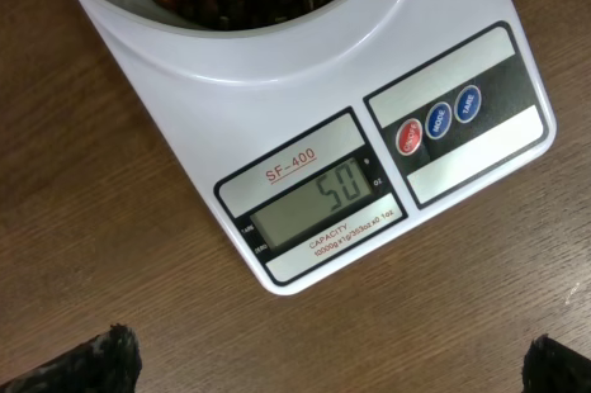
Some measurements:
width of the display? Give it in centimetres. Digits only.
1.7
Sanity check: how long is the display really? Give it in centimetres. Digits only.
5.1
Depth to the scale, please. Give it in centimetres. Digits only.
18.1
